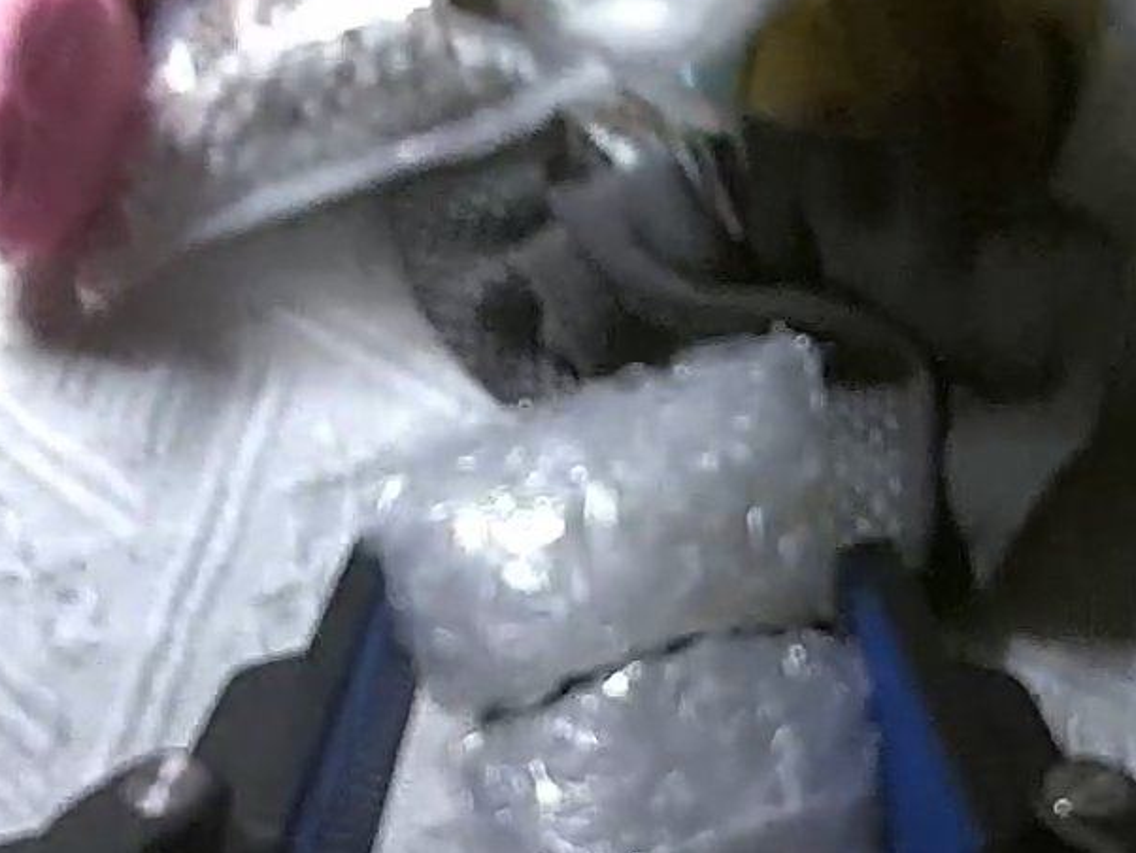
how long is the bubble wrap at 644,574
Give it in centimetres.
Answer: 4.6
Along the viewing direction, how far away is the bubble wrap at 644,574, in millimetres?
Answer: 99
